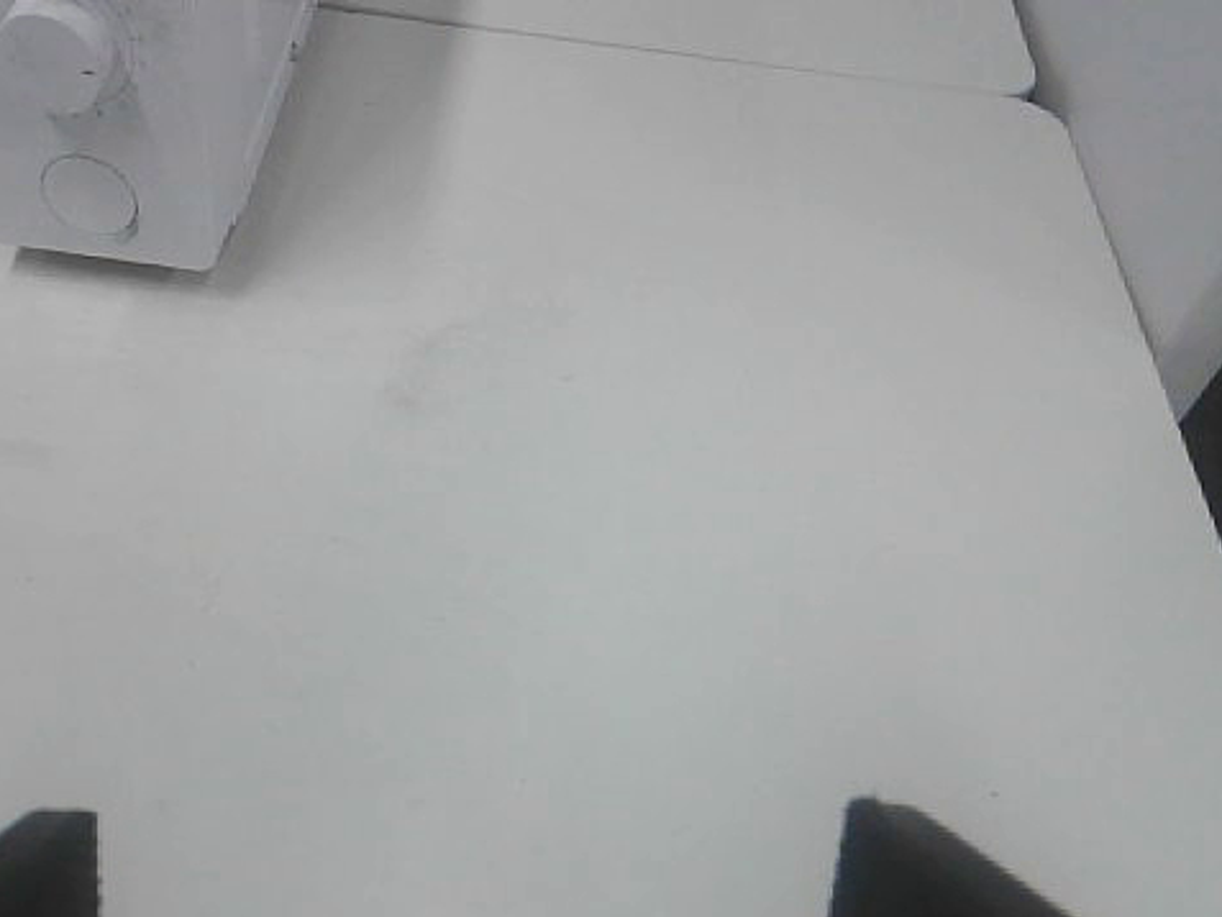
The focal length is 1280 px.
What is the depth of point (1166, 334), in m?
0.57
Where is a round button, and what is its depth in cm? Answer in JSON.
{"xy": [88, 193], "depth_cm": 48.7}
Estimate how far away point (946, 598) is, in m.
0.46
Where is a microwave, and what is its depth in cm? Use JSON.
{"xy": [103, 126], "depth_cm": 46.5}
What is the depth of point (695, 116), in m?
0.64
